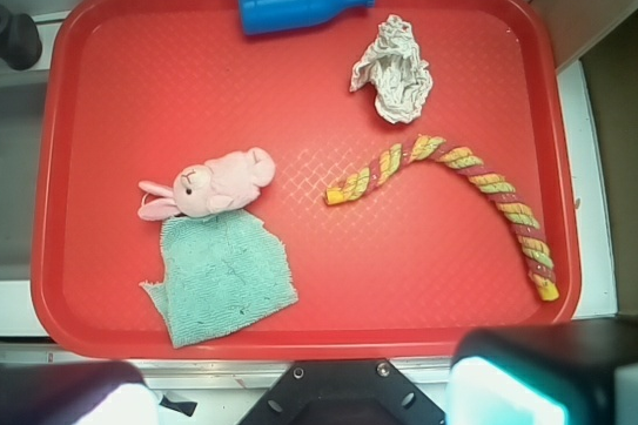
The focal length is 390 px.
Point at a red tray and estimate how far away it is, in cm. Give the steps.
Position in the image: (92, 284)
Edge pixels: (40, 171), (567, 167)
Size in the image = √((567 - 40)² + (171 - 167)²) = 527 px
Physical size ≈ 39.6 cm
Distance = focal length × physical size / size in the image = 390 × 39.6 / 527 = 29.3 cm
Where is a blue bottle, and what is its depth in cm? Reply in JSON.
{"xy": [301, 7], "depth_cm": 29.6}
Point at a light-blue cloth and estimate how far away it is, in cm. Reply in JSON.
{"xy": [225, 277], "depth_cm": 27.7}
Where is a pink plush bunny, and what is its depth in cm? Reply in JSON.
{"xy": [212, 186], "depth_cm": 26.5}
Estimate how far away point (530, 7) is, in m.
0.306
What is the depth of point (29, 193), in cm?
29.3
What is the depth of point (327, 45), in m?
0.311
